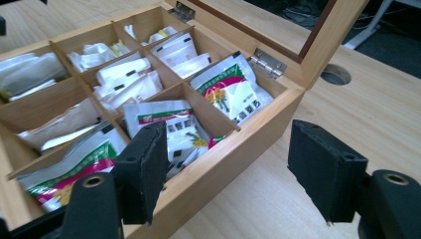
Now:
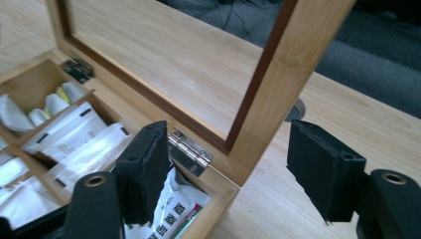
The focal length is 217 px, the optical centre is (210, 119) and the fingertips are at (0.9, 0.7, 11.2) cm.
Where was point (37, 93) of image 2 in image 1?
[146, 31]
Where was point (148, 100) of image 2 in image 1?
[238, 29]
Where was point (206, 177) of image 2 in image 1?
[280, 80]
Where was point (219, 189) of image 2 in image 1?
[291, 87]
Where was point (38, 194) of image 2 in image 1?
[154, 84]
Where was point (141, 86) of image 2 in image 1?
[233, 20]
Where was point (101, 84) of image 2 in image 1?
[199, 23]
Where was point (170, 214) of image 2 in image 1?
[249, 105]
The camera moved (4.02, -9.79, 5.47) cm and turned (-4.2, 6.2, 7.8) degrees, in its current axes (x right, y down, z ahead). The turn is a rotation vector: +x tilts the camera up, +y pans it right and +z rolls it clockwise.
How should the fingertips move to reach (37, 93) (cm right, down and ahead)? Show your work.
Match in image 1: (146, 31)
Lens distortion: small
Corrected for the turn = (146, 31) rotated by (4.2, -6.2, -7.8) degrees = (103, 20)
Shift in y = 20 - 93 = -73 px
Pixels from centre = 20 - 119 = -99 px
Depth = (focal length * move down - pixels from centre * move ahead) / shift = (217 * (-9.79) - (-99) * 5.47) / (-73) = (-2124.43 - (-541.53)) / (-73) = -1582.9 / (-73) = 21.7 cm
Right of the camera ~ -17.5 cm
Down from the camera ~ -2.7 cm
Offset = (right, down, depth) - fingertips = (-17.5, -2.7, 21.7) - (0.9, 0.7, 11.2) = (-18.4, -3.4, 10.5) cm
Would closing now pinch that exact spot? no
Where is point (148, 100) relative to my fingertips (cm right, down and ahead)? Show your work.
Match in image 1: (238, 29)
Lens distortion: small
Corrected for the turn = (238, 29) rotated by (4.2, -6.2, -7.8) degrees = (201, 9)
Shift in y = 9 - 100 = -91 px
Pixels from centre = 9 - 119 = -110 px
Depth = (focal length * move down - pixels from centre * move ahead) / shift = (217 * (-9.79) - (-110) * 5.47) / (-91) = (-2124.43 - (-601.7)) / (-91) = -1522.73 / (-91) = 16.7 cm
Right of the camera = (x - centre x) * depth / focal length = (148 - 210) * 16.7 / 217 = -4.8 cm
Down from the camera = (y - centre y) * depth / focal length = (100 - 119) * 16.7 / 217 = -1.5 cm
Offset = (right, down, depth) - fingertips = (-4.8, -1.5, 16.7) - (0.9, 0.7, 11.2) = (-5.7, -2.2, 5.5) cm
Would closing now pinch that exact spot? no
